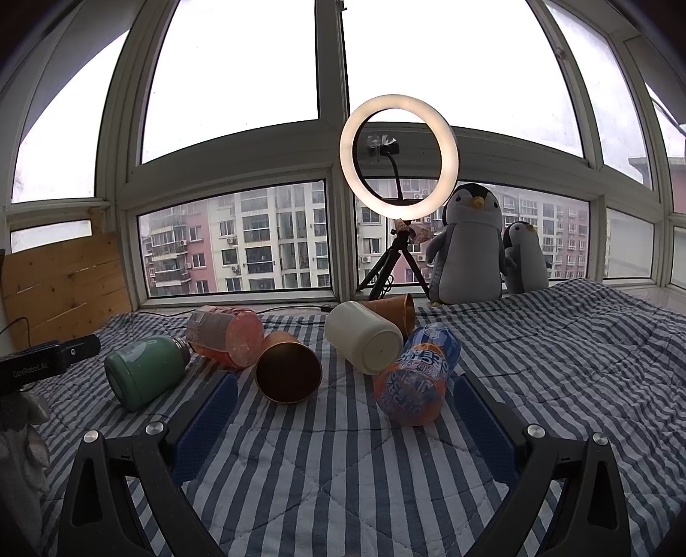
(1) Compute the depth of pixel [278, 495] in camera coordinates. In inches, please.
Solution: 6.1 inches
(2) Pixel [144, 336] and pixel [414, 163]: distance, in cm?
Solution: 70.4 centimeters
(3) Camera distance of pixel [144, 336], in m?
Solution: 0.440 meters
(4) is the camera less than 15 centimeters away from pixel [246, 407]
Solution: No
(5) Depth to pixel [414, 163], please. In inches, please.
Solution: 20.9 inches
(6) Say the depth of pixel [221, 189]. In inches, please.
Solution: 23.7 inches
